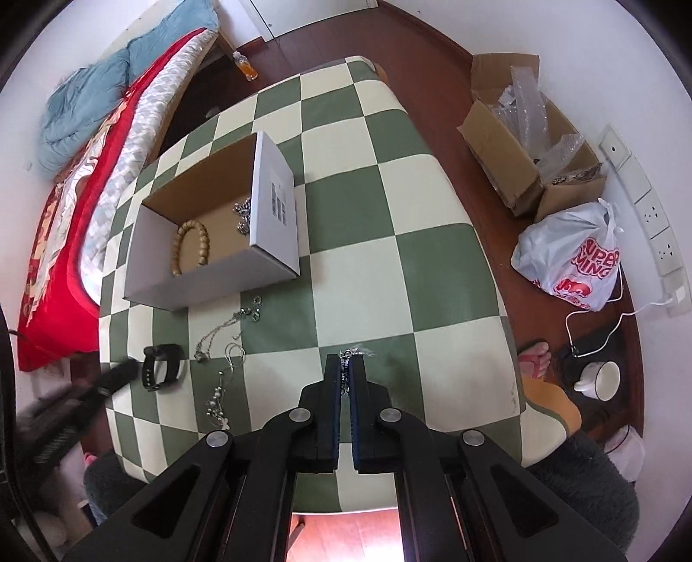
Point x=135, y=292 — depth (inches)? 7.9 inches
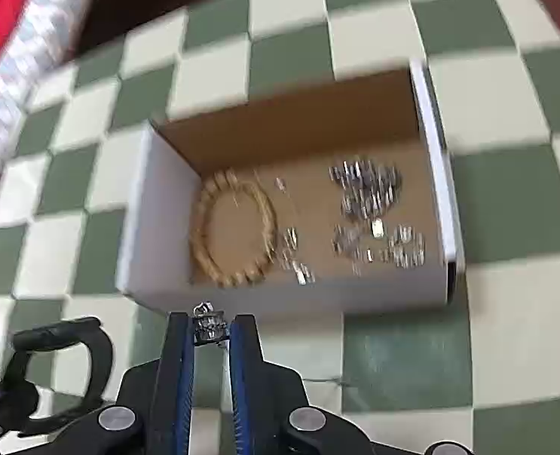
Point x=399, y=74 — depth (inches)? 10.2 inches
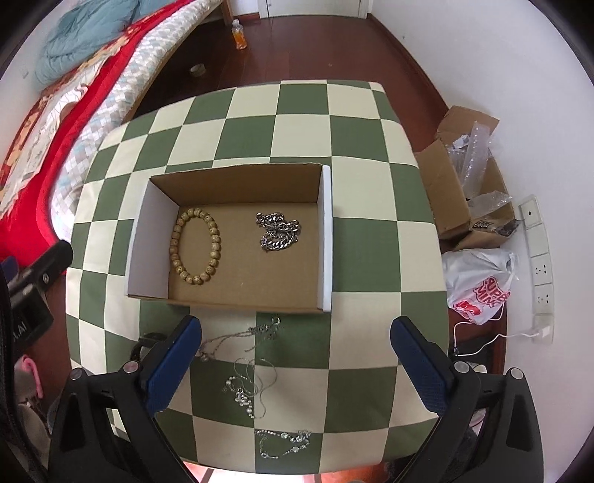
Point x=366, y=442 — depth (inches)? 7.4 inches
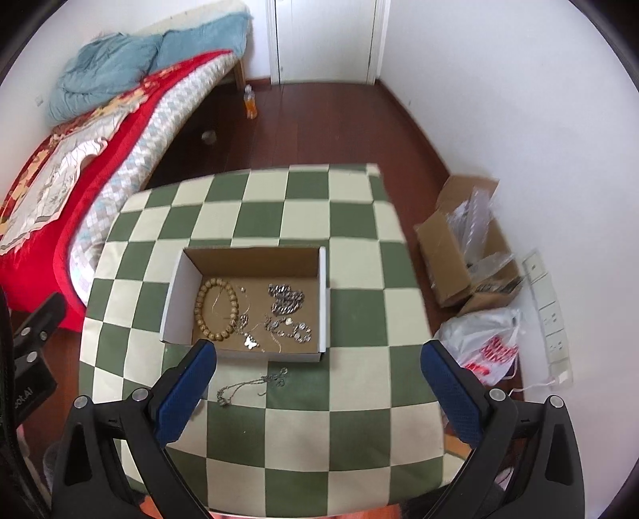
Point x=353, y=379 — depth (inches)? 11.0 inches
